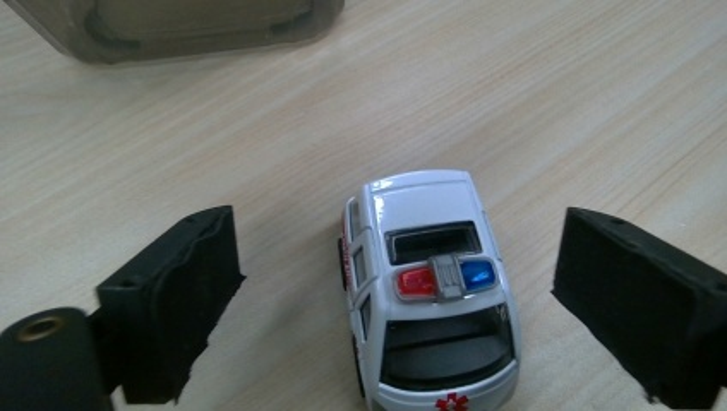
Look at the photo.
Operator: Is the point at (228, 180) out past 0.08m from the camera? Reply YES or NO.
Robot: YES.
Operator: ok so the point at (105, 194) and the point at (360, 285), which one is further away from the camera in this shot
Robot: point at (105, 194)
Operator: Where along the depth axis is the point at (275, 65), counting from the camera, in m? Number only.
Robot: 0.161
